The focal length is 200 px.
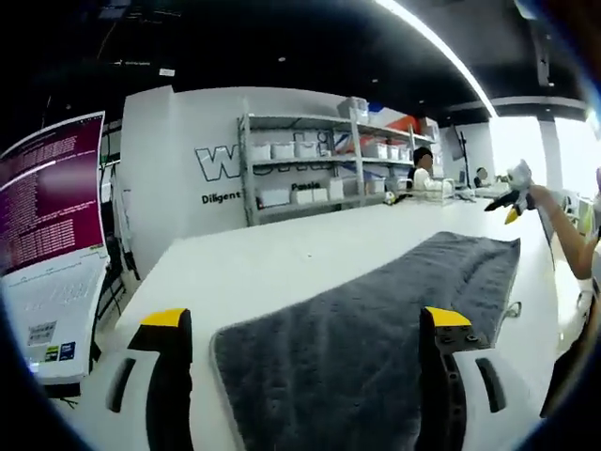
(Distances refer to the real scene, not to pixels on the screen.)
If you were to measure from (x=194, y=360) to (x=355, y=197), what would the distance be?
107.19 inches

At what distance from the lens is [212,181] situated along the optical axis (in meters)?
2.403

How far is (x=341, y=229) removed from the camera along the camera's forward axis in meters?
0.794

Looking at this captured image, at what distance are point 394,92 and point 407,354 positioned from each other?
4291mm

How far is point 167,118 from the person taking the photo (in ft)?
6.237

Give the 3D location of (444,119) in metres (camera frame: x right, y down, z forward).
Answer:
(4.064, -3.054, 4.106)

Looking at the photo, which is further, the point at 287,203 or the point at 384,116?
the point at 384,116

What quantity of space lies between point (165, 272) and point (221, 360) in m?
0.448

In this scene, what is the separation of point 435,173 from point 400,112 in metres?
1.751

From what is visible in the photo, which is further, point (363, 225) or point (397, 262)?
point (363, 225)

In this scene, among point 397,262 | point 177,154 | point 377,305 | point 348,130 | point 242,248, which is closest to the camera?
point 377,305

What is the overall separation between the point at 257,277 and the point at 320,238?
1.065 ft

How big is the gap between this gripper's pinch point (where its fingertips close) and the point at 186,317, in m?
0.074

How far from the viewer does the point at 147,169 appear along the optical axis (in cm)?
186.4

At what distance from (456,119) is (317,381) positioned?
21.874 feet

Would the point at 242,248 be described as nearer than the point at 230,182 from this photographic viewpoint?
Yes

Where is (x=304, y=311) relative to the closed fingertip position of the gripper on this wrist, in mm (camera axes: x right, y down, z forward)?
(3, 82, 162)

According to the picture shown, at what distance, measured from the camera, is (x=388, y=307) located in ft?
0.857

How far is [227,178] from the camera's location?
249.3 cm

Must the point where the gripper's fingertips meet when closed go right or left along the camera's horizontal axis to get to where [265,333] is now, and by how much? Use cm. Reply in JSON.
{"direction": "left", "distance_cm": 5.1}

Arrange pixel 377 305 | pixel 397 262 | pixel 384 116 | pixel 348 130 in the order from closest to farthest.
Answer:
1. pixel 377 305
2. pixel 397 262
3. pixel 348 130
4. pixel 384 116

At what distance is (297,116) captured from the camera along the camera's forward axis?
2.250 metres

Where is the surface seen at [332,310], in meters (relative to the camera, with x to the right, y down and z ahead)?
(0.043, 0.129, 0.280)

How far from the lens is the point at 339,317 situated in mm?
262

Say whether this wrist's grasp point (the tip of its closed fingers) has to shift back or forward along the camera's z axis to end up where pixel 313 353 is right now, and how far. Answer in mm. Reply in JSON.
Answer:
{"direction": "forward", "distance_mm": 72}

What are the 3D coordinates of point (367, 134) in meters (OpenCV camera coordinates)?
(1.200, -1.720, 3.391)

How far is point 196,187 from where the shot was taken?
90.70 inches
